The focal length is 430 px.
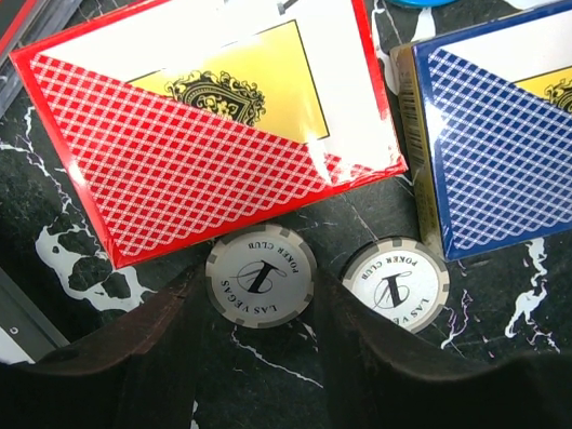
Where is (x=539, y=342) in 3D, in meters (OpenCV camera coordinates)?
(0.100, 0.051, 0.169)

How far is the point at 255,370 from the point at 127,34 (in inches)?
4.86

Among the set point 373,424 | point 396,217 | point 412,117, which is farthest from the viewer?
point 396,217

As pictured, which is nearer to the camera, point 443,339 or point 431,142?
point 431,142

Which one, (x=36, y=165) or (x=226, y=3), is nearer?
(x=226, y=3)

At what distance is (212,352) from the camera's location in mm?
159

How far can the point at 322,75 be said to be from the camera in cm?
11.3

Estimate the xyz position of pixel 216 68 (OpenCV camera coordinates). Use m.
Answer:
(-0.018, -0.038, 0.111)

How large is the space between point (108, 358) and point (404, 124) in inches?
4.29

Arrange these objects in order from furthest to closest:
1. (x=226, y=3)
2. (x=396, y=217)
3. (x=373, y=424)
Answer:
1. (x=396, y=217)
2. (x=226, y=3)
3. (x=373, y=424)

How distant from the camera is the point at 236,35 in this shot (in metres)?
0.109

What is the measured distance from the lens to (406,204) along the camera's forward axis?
0.148 m

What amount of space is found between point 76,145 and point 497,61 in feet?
0.382

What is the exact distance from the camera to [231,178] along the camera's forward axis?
11.9cm

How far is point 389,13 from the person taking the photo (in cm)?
13.1

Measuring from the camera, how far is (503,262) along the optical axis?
158 mm

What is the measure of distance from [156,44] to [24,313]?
0.295 feet

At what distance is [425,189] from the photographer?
13.3 cm

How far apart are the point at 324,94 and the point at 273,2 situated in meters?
0.026

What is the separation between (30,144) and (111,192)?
39 mm

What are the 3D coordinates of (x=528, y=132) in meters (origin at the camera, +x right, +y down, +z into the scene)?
(0.069, -0.023, 0.124)

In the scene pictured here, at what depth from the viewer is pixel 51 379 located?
0.043 metres
